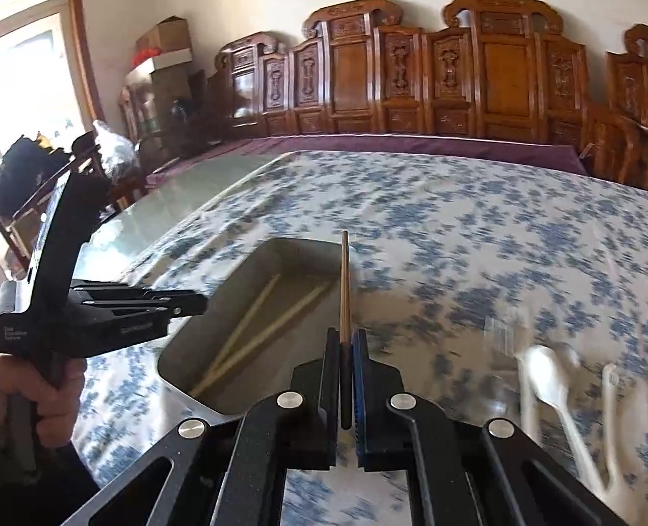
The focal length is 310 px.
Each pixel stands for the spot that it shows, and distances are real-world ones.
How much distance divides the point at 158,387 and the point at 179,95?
80.12 inches

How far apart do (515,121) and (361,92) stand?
697mm

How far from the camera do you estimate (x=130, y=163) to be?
1599mm

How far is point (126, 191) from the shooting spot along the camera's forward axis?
1.553 meters

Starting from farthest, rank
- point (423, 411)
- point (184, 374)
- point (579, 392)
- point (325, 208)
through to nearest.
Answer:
point (325, 208) → point (184, 374) → point (579, 392) → point (423, 411)

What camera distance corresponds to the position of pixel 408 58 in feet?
3.644

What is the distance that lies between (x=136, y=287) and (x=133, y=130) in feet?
6.430

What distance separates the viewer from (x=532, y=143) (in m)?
0.976

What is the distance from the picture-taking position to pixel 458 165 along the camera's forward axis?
590 mm

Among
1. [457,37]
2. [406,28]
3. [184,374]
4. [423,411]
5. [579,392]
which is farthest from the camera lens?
[406,28]

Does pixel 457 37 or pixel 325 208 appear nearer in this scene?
pixel 325 208

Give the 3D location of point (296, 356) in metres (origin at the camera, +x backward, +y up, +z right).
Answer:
(-0.288, -0.089, -0.026)

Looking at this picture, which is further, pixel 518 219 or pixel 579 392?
pixel 518 219

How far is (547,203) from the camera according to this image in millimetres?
421

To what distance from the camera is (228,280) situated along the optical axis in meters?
0.321

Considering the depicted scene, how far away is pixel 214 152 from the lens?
159.3cm

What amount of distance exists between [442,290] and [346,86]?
131.7 cm

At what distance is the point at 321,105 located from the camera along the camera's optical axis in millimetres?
1419

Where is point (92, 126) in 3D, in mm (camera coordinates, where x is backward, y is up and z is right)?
(-1577, 935, -1627)

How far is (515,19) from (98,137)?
2402 millimetres

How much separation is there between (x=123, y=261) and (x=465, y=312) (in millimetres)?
591

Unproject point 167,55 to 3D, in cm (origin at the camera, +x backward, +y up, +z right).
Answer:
(-149.5, 130.9, -102.4)

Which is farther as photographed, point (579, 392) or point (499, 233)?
point (499, 233)
